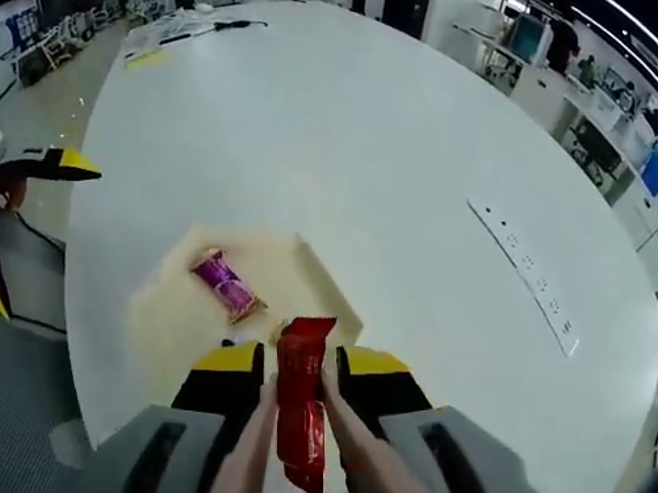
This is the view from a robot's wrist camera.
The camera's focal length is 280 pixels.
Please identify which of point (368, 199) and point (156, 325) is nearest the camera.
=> point (156, 325)
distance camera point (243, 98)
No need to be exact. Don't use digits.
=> forty-six centimetres
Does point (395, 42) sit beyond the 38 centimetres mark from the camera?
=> yes
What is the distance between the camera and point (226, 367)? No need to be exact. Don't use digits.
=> eight centimetres
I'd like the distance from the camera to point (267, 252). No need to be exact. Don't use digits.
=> twenty-nine centimetres
